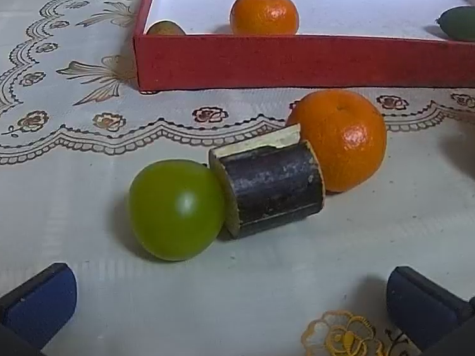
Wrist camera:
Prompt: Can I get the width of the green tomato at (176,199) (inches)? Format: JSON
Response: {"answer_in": 1.2}

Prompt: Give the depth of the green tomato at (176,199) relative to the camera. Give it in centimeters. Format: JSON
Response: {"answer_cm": 14.7}

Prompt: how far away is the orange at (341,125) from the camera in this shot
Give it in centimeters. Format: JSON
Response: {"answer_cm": 17.7}

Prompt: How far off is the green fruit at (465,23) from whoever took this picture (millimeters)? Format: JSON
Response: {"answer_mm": 315}

